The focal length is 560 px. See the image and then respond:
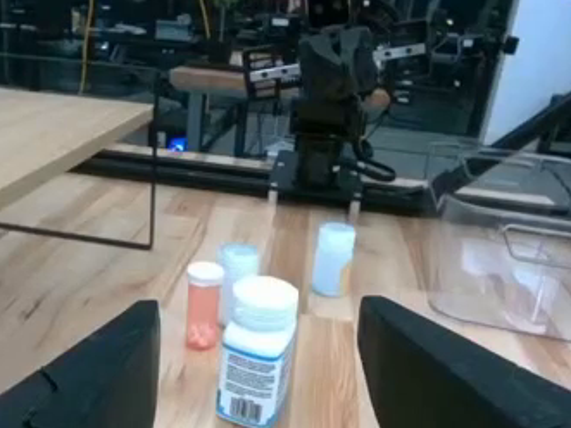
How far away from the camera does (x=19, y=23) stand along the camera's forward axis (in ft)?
10.73

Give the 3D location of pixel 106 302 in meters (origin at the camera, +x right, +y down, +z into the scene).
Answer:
(-0.151, 0.075, 0.451)

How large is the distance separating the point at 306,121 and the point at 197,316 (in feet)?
1.26

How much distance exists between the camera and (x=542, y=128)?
0.73 meters

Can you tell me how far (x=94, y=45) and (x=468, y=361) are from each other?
11.810 feet

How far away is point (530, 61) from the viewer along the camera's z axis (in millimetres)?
3418

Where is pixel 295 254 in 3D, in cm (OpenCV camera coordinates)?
(0.8, 4.3, 59.6)

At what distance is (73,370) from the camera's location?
7.0 centimetres

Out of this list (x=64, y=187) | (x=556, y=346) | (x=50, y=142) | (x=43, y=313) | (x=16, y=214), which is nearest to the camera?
(x=50, y=142)

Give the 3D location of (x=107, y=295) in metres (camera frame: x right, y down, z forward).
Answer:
(-0.152, 0.070, 0.461)

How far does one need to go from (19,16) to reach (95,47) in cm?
51.3

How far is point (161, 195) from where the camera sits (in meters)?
0.72

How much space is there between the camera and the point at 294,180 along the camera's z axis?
0.75 metres

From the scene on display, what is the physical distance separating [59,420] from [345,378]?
36.3cm

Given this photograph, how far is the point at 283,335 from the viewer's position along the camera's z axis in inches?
12.73

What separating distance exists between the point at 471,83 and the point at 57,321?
3410 millimetres

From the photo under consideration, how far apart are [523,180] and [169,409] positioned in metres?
0.49

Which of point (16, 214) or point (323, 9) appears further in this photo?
point (16, 214)

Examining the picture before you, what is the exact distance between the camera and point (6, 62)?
11.005 feet

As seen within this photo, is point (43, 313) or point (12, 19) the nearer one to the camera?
point (43, 313)

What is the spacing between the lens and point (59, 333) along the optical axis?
1.308 feet

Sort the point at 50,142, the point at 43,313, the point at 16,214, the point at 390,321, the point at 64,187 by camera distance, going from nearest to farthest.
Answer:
the point at 390,321 → the point at 50,142 → the point at 43,313 → the point at 16,214 → the point at 64,187

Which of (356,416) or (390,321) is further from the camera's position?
(356,416)
